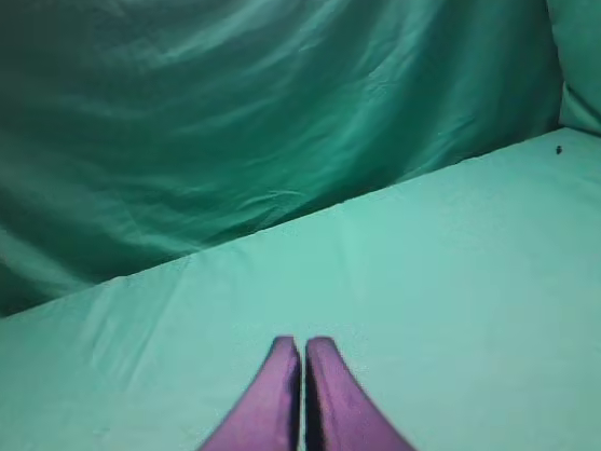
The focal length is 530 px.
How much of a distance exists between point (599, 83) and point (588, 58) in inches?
1.21

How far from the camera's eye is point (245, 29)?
0.622m

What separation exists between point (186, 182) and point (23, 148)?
0.221 meters

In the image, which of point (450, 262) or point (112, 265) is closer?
point (450, 262)

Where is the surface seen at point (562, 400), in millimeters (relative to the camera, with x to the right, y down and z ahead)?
(156, 104, 319)

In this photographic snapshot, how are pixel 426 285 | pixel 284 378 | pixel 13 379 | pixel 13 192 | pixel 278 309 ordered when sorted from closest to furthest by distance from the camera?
pixel 284 378 < pixel 426 285 < pixel 278 309 < pixel 13 379 < pixel 13 192

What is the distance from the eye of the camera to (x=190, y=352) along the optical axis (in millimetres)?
532

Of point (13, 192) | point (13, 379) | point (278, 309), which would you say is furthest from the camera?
point (13, 192)

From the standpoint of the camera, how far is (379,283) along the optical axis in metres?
0.508

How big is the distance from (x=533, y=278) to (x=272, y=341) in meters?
0.232

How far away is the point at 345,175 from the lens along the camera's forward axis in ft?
2.345

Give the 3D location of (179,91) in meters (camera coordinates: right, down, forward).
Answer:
(-0.154, -0.171, 0.673)

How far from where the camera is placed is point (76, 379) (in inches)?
22.76

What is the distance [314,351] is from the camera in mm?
107

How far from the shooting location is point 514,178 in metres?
0.595

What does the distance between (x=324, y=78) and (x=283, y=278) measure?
0.256m

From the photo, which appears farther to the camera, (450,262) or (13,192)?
(13,192)

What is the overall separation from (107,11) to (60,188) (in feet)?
0.873

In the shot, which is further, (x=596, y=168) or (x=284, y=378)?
(x=596, y=168)

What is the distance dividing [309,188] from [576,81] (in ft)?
1.161

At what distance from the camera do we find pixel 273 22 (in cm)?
61.7

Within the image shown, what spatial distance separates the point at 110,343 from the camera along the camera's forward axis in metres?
0.620

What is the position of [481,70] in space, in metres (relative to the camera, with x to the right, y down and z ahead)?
(0.227, -0.194, 0.663)
